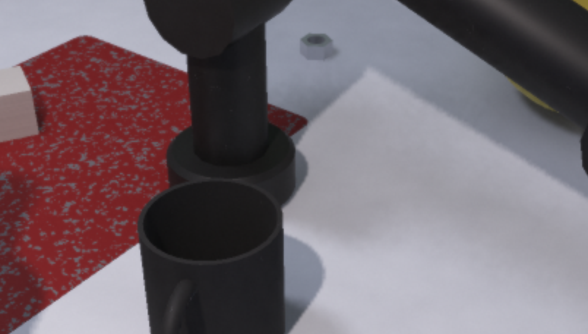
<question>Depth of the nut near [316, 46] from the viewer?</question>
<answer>Maybe 854 mm.</answer>
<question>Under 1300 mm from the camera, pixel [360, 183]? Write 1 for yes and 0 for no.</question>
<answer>1</answer>
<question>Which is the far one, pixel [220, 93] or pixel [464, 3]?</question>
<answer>Pixel [220, 93] sits farther back.</answer>
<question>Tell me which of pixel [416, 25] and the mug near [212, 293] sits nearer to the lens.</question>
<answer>The mug near [212, 293], by the look of it.</answer>
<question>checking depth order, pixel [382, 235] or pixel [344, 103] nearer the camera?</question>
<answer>I'd say pixel [382, 235].</answer>
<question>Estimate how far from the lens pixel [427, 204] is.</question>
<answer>It's about 680 mm away.</answer>
